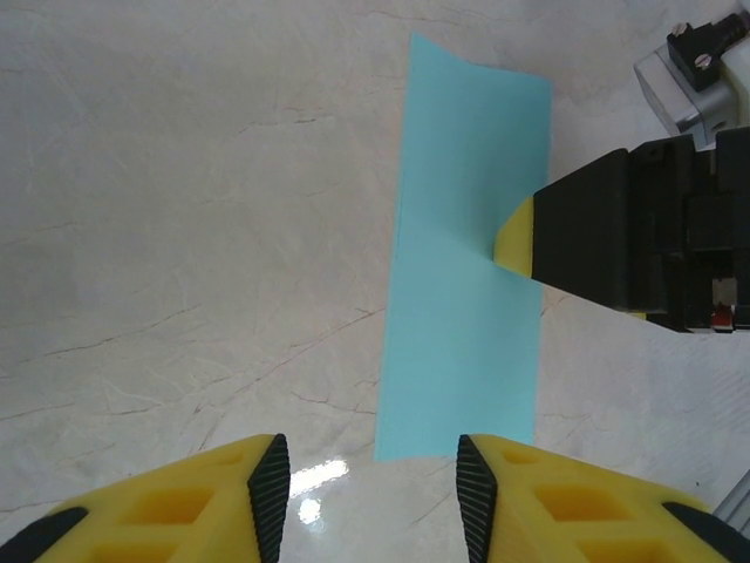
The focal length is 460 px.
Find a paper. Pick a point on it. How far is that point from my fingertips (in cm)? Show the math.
Where the fingertips would meet: at (372, 457), depth: about 9.3 cm
Paper: at (462, 316), depth: about 22.7 cm
Forward = object depth - fingertip depth = 22.7 - 9.3 = 13.4 cm
Right of the fingertips: about 4.5 cm
Down from the fingertips: about -1.9 cm
Straight-line distance = sqrt(forward^2 + right^2 + down^2) = sqrt(13.4^2 + 4.5^2 + (-1.9)^2) = 14.3 cm
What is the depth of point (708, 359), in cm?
43.8
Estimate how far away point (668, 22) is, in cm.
38.1
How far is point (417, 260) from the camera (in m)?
0.208
